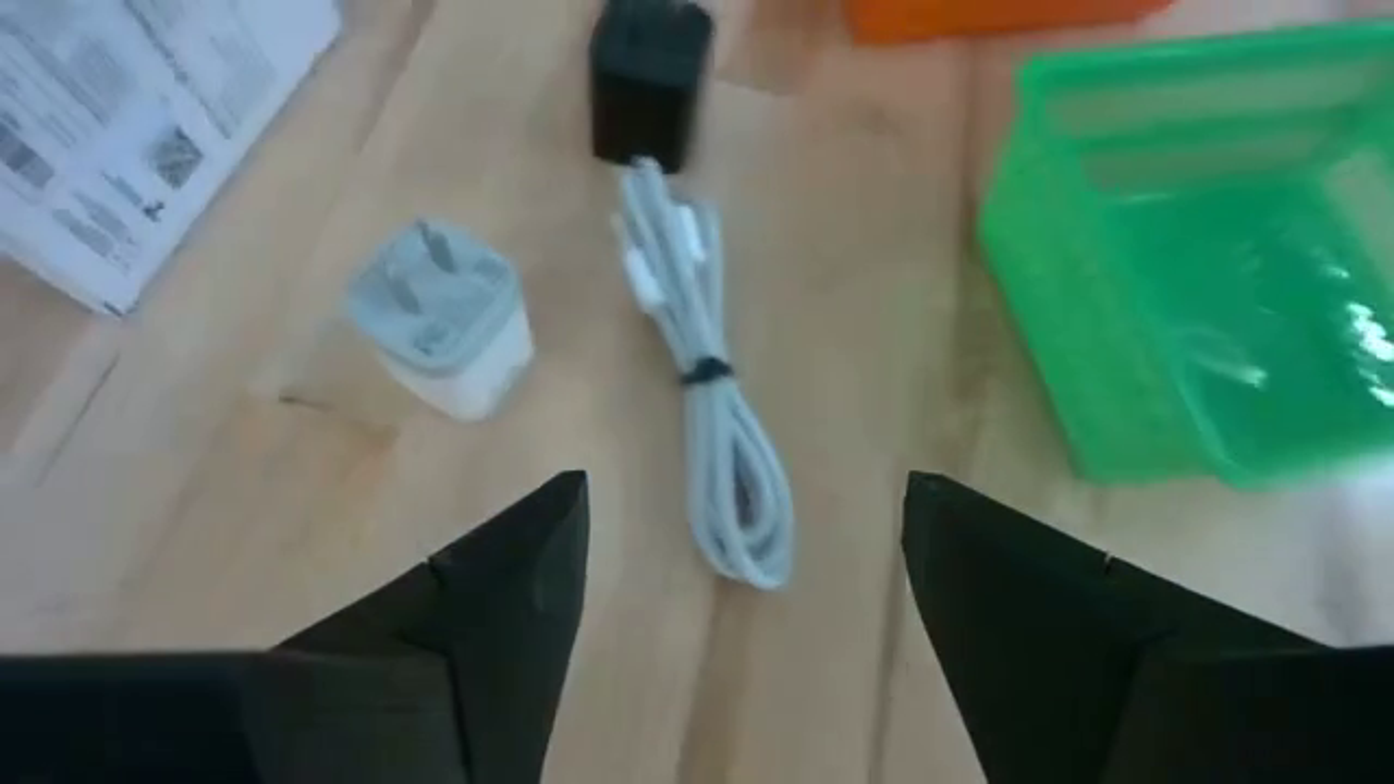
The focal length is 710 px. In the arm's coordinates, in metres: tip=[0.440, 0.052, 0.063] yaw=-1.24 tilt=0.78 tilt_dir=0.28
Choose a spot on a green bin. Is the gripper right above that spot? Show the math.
Green bin: pixel (1199, 260)
Going straight down, the gripper lands at: (724, 577)
Error right in the image ≈ 0.156 m
Error up in the image ≈ 0.102 m
Image right, in the arm's axes = (cos(yaw), sin(yaw)) = (cos(-1.24), sin(-1.24)) = (0.325, -0.946)
Image up, in the arm's axes = (-sin(yaw), cos(yaw)) = (0.946, 0.325)
Move = error right × image right + error up × image up = 0.156 × (0.325, -0.946) + 0.102 × (0.946, 0.325) = (0.147, -0.114) m
Goal = tip + move = (0.440, 0.052) + (0.147, -0.114) = (0.587, -0.062) m
Distance to move = √(0.147² + (-0.114)²) = 0.186 m
Lined up (within 0.02 m)? 0.186 ≥ 0.02, so no
